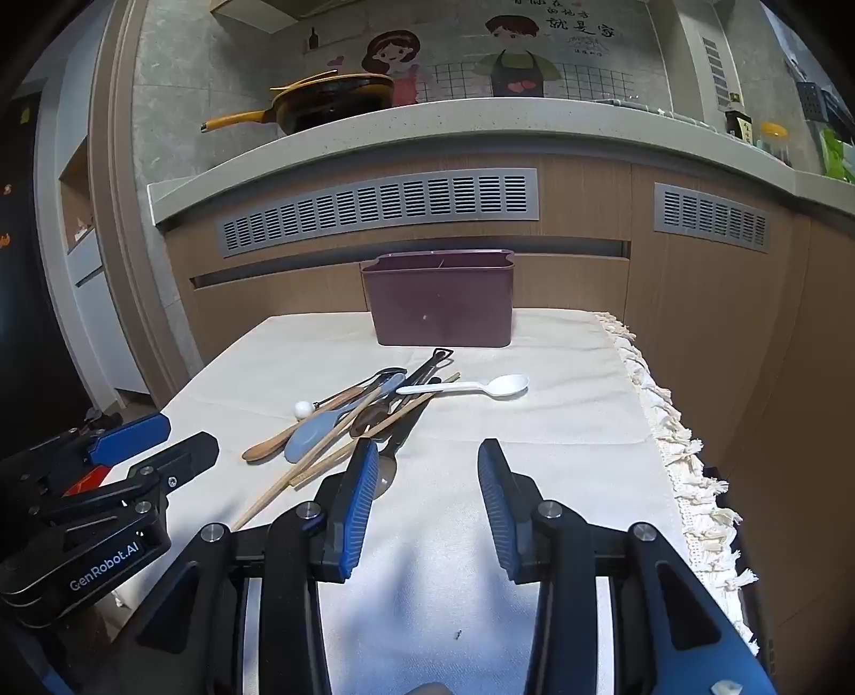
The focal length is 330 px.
Input: Can you see whether the cream woven cloth or the maroon plastic utensil caddy is farther from the camera?
Output: the maroon plastic utensil caddy
Input: How wide should I open the fingers to get around the maroon plastic utensil caddy?
Output: 17.8cm
Input: Q: distance between the maroon plastic utensil caddy at pixel (426, 298) and the cream woven cloth at pixel (428, 607)?
Output: 32.2cm
